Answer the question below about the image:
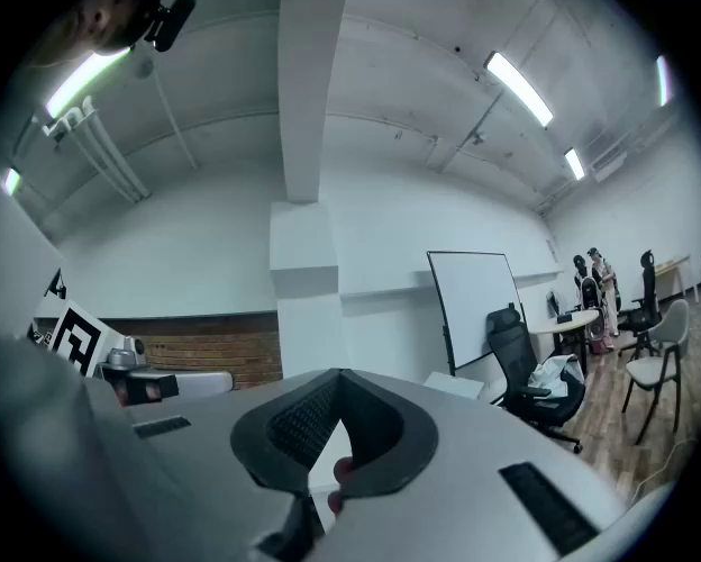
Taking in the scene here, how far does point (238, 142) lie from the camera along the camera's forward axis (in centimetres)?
120.5

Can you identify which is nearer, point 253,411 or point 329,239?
point 253,411

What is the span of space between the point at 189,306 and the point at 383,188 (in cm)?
200.3

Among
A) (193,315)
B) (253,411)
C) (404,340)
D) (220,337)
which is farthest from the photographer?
(404,340)

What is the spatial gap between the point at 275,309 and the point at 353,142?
191.8 cm

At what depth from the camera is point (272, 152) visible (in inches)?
56.27

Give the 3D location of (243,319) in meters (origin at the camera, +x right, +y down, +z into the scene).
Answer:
(-0.785, 0.284, 1.101)

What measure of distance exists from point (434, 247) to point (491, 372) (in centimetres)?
147.4

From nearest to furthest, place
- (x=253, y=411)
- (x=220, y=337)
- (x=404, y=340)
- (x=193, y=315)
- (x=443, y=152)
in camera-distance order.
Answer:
(x=253, y=411) < (x=193, y=315) < (x=220, y=337) < (x=404, y=340) < (x=443, y=152)

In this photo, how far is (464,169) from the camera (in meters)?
2.063

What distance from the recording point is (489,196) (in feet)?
7.508

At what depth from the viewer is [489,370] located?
1389mm

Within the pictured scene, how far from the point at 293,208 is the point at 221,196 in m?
0.810

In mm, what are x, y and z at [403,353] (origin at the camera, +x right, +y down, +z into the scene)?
(433, 583, 1280)

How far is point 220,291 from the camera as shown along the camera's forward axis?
999 mm

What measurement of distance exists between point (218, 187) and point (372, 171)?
5.204 ft

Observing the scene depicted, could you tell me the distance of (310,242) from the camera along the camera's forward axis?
103.7 centimetres

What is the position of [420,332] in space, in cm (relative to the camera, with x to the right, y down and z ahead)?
(60.3, 43.6, 136.9)

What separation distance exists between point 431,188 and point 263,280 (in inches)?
83.68

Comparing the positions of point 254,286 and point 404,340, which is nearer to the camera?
point 254,286

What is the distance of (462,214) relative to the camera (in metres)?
1.849

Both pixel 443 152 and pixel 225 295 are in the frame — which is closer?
pixel 225 295

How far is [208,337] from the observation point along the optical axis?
0.993 metres
